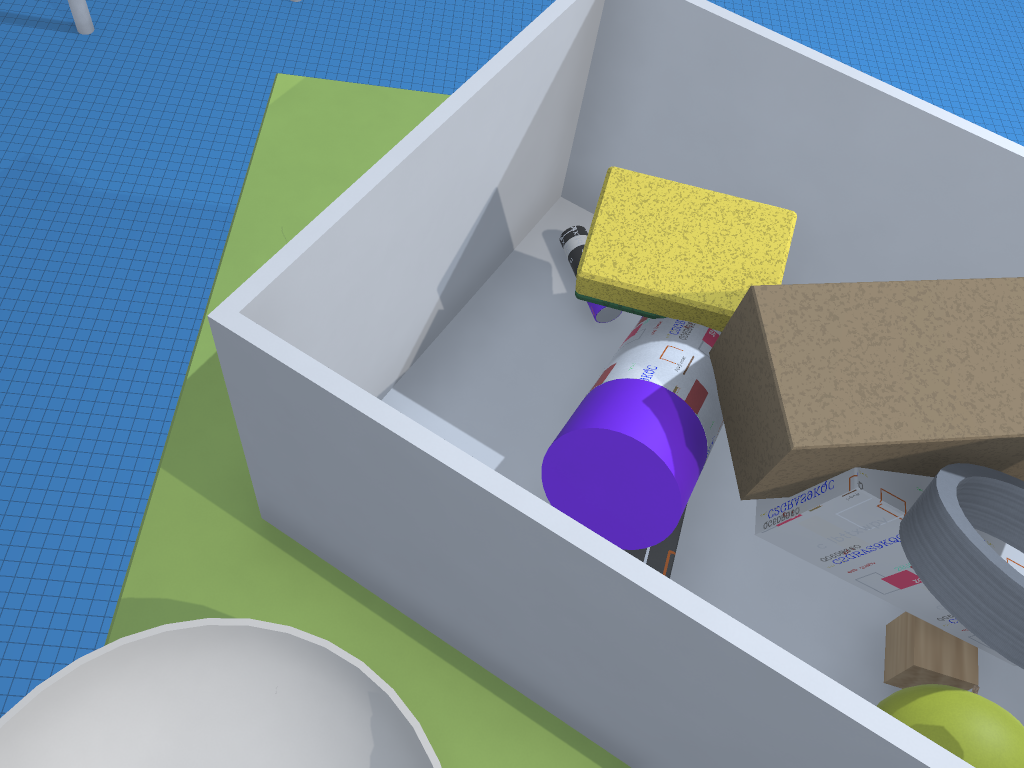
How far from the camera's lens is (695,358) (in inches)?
15.80

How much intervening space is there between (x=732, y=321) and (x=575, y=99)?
21.4 cm

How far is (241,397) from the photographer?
0.358 meters

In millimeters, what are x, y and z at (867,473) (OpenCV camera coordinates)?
(140, 35, 355)

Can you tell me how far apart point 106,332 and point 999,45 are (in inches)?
72.54

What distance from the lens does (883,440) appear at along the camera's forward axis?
33.2 cm

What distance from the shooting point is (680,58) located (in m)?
0.486

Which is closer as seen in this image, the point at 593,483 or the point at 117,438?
the point at 593,483

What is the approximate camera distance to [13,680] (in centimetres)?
100.2

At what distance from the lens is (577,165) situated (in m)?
0.581

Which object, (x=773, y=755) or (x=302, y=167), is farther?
(x=302, y=167)

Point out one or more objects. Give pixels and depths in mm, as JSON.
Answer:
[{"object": "cube", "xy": [927, 655], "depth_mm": 427}]

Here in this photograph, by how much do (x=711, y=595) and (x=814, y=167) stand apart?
0.771 feet

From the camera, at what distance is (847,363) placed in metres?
0.346

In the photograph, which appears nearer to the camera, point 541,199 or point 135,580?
point 135,580

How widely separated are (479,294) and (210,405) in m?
0.171

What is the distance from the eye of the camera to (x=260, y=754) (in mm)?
395

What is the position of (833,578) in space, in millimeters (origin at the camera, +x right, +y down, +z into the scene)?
(170, 103, 477)
